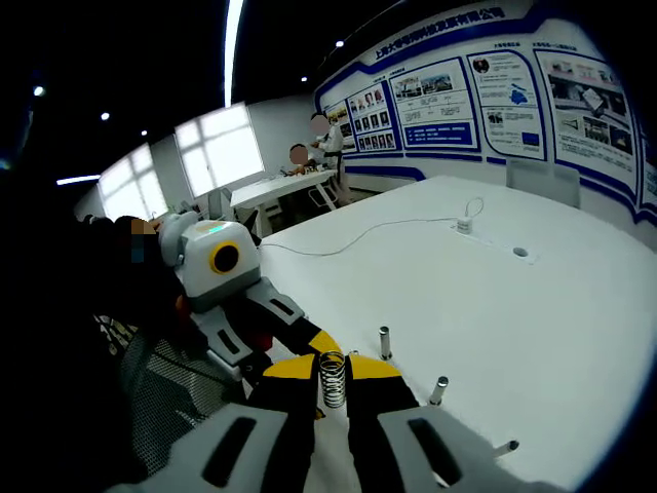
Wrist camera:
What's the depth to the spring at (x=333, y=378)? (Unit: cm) 10.9
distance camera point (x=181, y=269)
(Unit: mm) 151
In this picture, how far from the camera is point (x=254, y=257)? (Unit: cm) 18.7
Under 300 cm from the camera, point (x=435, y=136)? Yep
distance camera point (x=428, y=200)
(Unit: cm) 76.1
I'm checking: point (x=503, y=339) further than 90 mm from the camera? Yep
